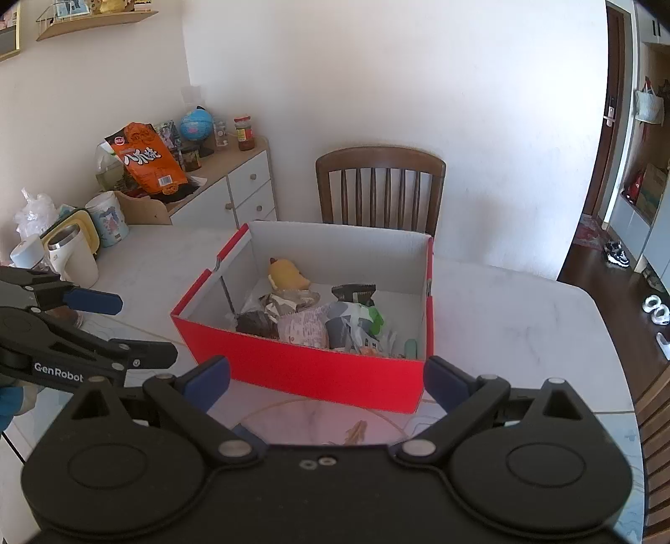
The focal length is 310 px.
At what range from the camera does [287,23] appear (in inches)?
31.31

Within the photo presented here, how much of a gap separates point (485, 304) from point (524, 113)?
80.2 cm

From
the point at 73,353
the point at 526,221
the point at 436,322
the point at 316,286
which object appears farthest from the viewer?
the point at 526,221

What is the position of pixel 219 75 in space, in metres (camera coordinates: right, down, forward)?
(-0.433, -0.841, 0.981)

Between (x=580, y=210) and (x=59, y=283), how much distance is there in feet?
4.64

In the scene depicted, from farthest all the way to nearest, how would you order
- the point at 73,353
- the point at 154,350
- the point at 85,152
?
the point at 85,152, the point at 154,350, the point at 73,353

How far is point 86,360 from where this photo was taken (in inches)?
4.48

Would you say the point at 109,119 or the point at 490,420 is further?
the point at 109,119

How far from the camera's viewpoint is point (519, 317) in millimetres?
414

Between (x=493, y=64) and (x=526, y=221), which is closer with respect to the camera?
(x=493, y=64)

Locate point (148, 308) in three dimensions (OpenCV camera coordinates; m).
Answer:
(-0.317, 0.039, 0.486)

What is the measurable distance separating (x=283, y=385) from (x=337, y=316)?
0.10m

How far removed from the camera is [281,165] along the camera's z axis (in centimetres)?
118.9

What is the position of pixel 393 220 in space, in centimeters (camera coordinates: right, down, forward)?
(24.9, -24.8, 115.0)

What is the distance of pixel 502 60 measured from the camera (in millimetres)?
683

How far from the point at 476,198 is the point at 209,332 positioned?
1059 mm

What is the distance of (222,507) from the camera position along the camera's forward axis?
40 mm

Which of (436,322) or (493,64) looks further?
(493,64)

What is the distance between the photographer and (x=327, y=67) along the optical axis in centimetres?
88.5

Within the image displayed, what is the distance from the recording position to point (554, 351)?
35.8cm

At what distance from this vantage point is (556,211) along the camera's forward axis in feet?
3.07

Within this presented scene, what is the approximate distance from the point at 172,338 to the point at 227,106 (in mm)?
1046

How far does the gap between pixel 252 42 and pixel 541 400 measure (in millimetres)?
1273
